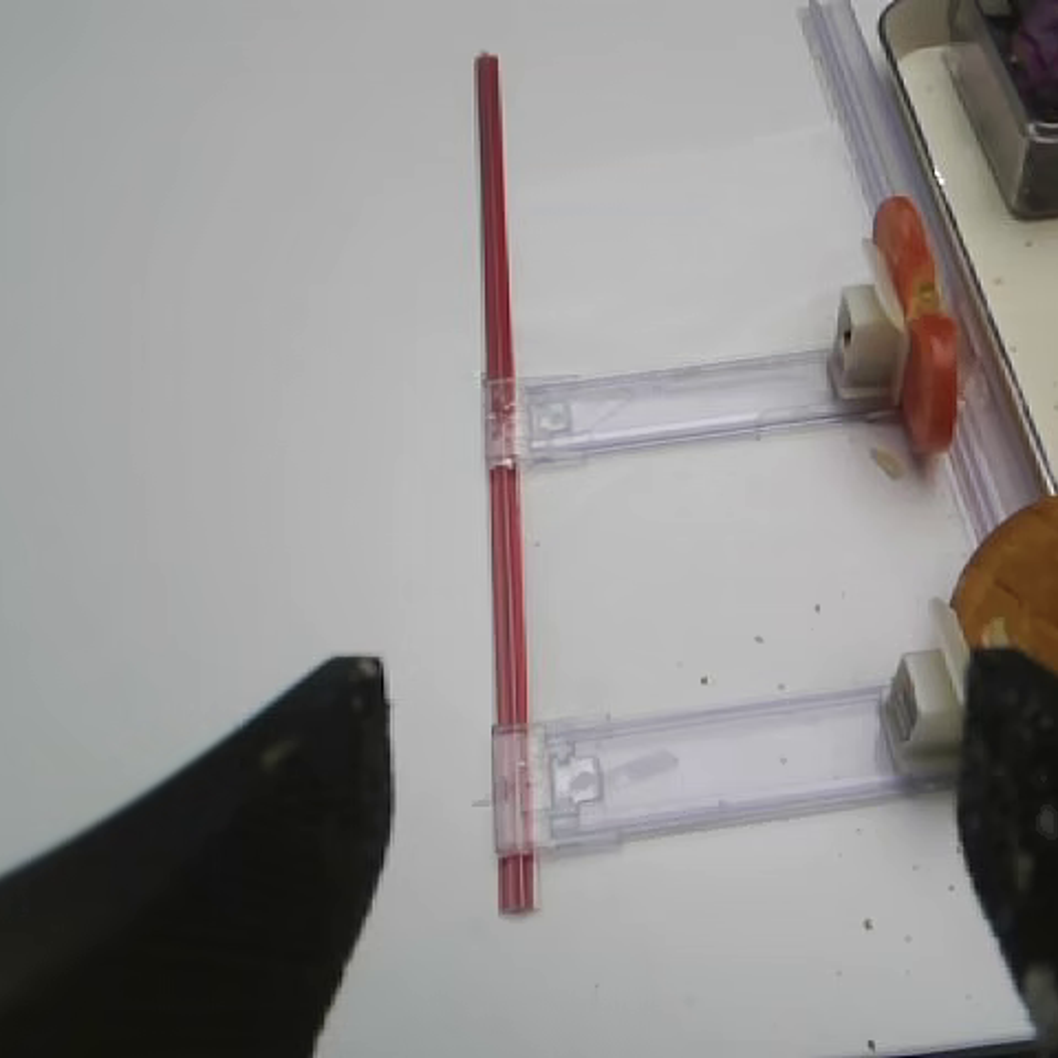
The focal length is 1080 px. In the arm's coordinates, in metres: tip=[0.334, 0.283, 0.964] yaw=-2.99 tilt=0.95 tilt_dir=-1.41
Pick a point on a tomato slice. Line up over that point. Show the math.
Tomato slice: at (898, 232)
Going straight down, the gripper lands at: (682, 1000)
Offset right in the picture ≈ 0.078 m
Offset up in the picture ≈ 0.231 m
Picture right, in the arm's axes = (cos(yaw), sin(yaw)) = (cos(-2.99), sin(-2.99)) = (-0.989, -0.151)
Picture up, in the arm's axes = (-sin(yaw), cos(yaw)) = (0.151, -0.989)
Move = offset right × picture right + offset up × picture up = 0.078 × (-0.989, -0.151) + 0.231 × (0.151, -0.989) = (-0.042, -0.240) m
New position = tip + move = (0.334, 0.283) + (-0.042, -0.240) = (0.292, 0.043) m
Length of the move = √((-0.042)² + (-0.240)²) = 0.244 m
Lined up already (within 0.02 m)? 0.244 ≥ 0.02, so no
